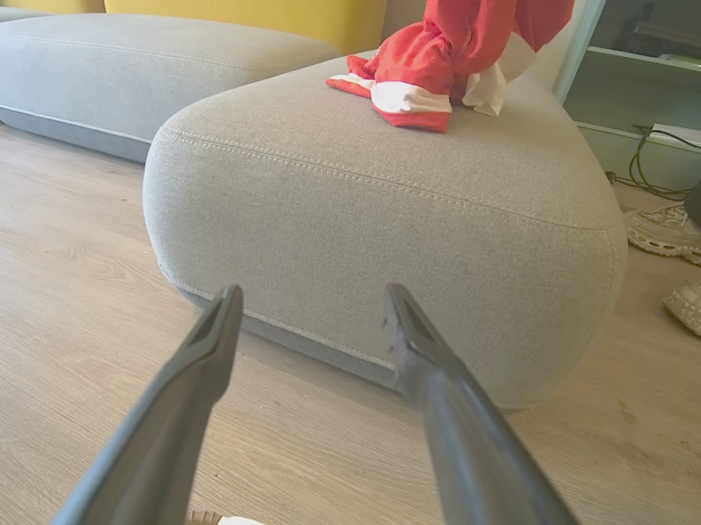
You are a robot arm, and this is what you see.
In terms of distance to the camera, which is greater: the red-and-white garment at <412, 74> or the spot at <516, 222>?
Answer: The red-and-white garment at <412, 74> is more distant.
Say the depth of the spot at <659, 85>.
Answer: The spot at <659, 85> sits about 130.4 cm away.
The spot at <155, 103> or the spot at <302, 111>: which one is nearer the camera?
Answer: The spot at <302, 111>, by the look of it.
Farther one, the spot at <301, 229> or the spot at <121, 348>?
Answer: The spot at <121, 348>, I'd say.
what is distance between the spot at <302, 111> and the red-and-white garment at <412, 74>
Answer: 13.2 cm
depth of the spot at <184, 133>
Answer: 41.3 cm or so.
Based on this photo, what's the distance between the spot at <121, 348> and the spot at <516, 222>?
Answer: That's roughly 58.9 cm.
